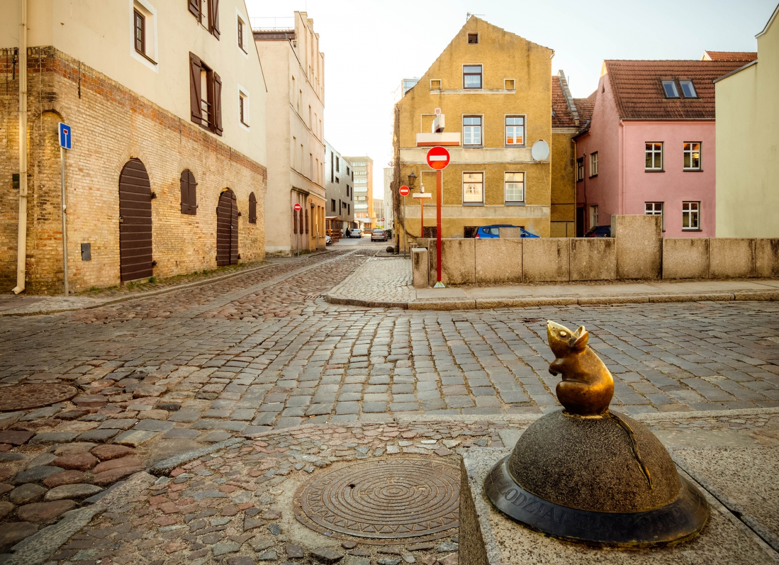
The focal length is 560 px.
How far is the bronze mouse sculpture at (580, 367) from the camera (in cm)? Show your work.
Edge pixels: (554, 321), (584, 415)
True span ≈ 31.1 cm
Apparent span = √((584 − 554)² + (415 − 321)²) = 99 px
Distance from the camera = focal length × true span / apparent span = 560 × 31.1 / 99 = 175.9 cm
